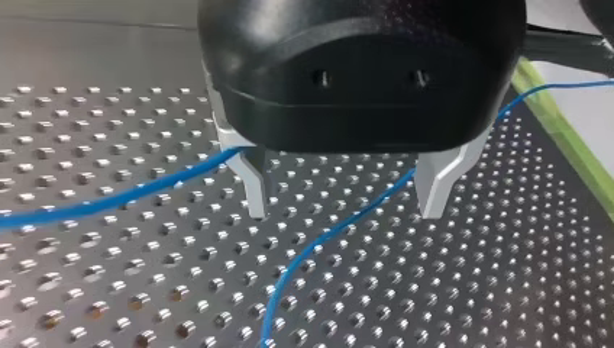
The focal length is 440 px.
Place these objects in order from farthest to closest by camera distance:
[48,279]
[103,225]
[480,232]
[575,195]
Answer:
[575,195], [480,232], [103,225], [48,279]

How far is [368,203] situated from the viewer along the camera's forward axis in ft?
1.075

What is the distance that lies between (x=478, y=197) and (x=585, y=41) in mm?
466

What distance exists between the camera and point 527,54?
0.578 m

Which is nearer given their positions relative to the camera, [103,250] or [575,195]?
[103,250]

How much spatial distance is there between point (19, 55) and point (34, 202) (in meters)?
0.114

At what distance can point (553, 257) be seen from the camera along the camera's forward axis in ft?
1.204

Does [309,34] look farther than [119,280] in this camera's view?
No

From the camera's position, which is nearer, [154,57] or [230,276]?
[230,276]

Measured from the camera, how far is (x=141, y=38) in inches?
13.31

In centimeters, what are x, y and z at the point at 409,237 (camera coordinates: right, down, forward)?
(7.1, 3.6, 32.4)

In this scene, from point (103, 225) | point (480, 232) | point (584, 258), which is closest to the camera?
point (103, 225)

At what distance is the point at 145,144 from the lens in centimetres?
28.8

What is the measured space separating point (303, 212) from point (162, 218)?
0.302ft

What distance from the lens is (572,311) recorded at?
0.342m

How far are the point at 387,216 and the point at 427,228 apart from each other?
36mm

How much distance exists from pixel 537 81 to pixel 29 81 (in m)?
0.507

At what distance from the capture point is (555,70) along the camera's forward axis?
55.5cm

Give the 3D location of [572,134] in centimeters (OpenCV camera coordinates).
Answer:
(28.9, -5.9, 49.0)

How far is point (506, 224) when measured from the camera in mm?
369

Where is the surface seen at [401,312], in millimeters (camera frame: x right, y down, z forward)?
(58, 81, 286)

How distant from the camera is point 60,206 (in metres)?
0.246

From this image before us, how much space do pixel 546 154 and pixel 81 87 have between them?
0.422 metres
